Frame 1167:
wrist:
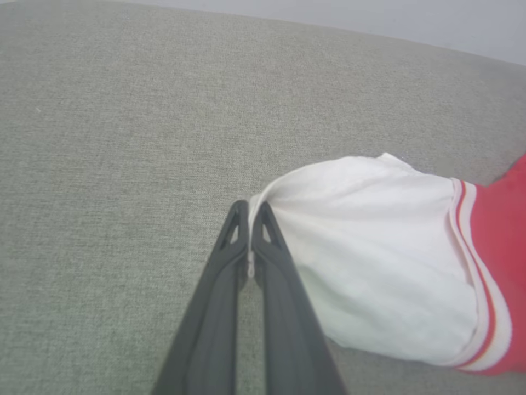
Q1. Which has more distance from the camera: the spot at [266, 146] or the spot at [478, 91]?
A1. the spot at [478, 91]

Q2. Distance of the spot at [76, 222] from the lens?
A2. 157mm

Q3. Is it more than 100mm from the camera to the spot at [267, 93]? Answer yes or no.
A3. yes

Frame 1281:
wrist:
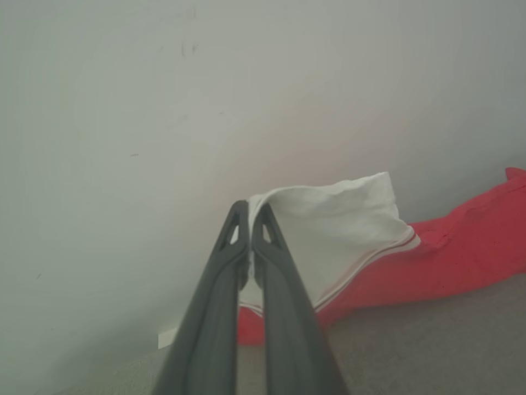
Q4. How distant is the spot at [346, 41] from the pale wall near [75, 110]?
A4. 337mm

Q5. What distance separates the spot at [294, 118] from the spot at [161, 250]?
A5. 274mm

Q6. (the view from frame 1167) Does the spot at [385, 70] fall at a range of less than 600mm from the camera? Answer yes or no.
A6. yes

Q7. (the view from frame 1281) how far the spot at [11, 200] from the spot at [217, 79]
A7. 298mm

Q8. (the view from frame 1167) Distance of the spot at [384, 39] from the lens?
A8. 374mm

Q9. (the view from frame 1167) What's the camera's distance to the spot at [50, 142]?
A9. 184mm

